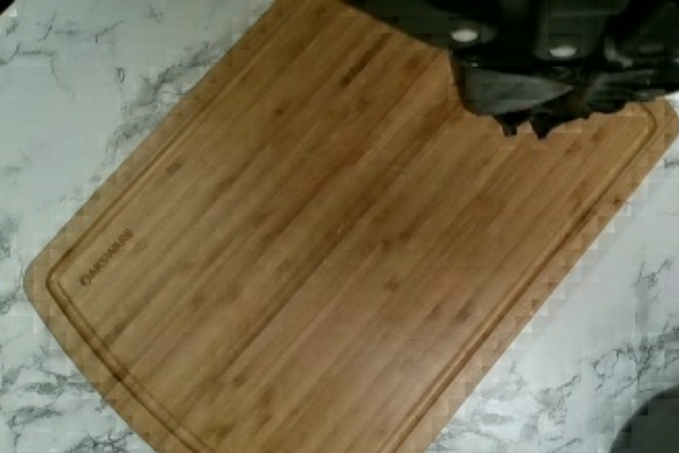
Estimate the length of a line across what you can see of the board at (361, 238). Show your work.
Physical size ≈ 29.5 cm
Edges: (186, 98), (502, 352)
Size in the image = sqrt((502 - 186)^2 + (352 - 98)^2) = 405 px
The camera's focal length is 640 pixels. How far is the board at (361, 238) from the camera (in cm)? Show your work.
Depth = focal length * physical size / size in the image = 640 * 29.5 / 405 = 46.6 cm
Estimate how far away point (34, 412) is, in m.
0.439
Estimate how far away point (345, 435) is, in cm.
42.6
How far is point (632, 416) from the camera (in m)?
0.434
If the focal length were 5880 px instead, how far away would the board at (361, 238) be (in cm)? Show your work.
Depth = focal length * physical size / size in the image = 5880 * 29.5 / 405 = 428.3 cm
